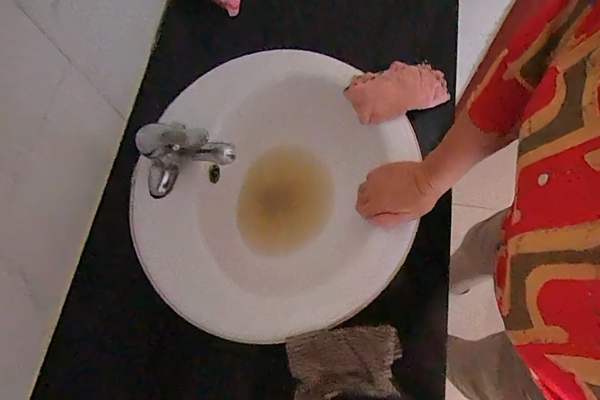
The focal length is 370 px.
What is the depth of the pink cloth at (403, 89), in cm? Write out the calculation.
Endpoints: (350, 103), (444, 75)
Actual span ≈ 16.9 cm
Span in pixels = √((444 − 350)² + (103 − 75)²) = 98 px
Depth = focal length × actual span / span in pixels = 370 × 16.9 / 98 = 63.8 cm
